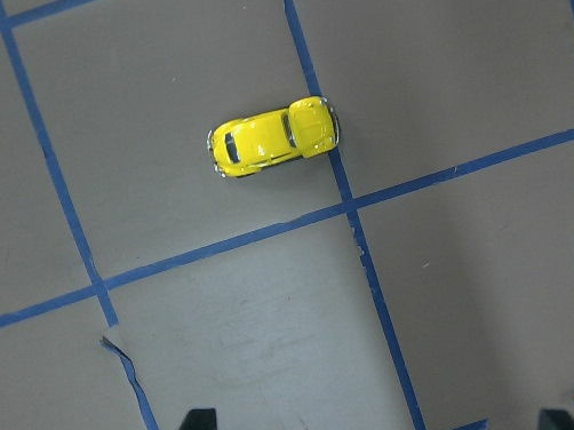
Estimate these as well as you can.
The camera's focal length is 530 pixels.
Q1. What's the depth of the yellow beetle car in this frame? Use inches.
A1. 17.5 inches

Q2. For the fingers to point straight at the yellow beetle car, how much horizontal and vertical travel is needed? Use inches.
A2. left by 1.6 inches, then up by 4.3 inches

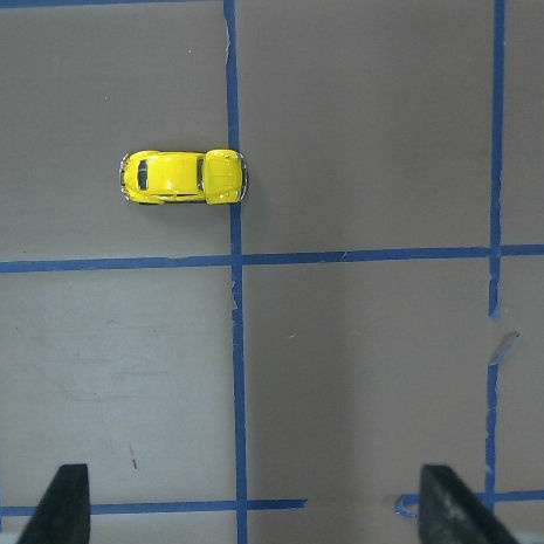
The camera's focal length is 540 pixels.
Q3. What's the depth of the yellow beetle car in this frame? Use inches.
A3. 18.3 inches

Q4. For the fingers to point straight at the yellow beetle car, how much horizontal and vertical travel is needed? Use inches.
A4. left by 2.4 inches, then up by 4.4 inches

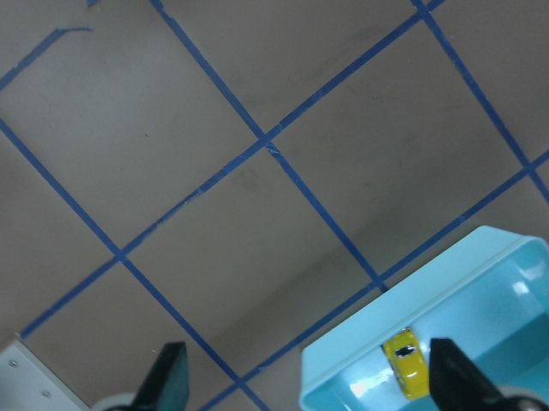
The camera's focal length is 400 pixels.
Q5. What's the depth of the yellow beetle car in this frame? Use inches.
A5. 20.1 inches

Q6. For the fingers to point straight at the yellow beetle car, how much horizontal and vertical travel is needed? Use inches.
A6. right by 5.9 inches, then down by 6.7 inches

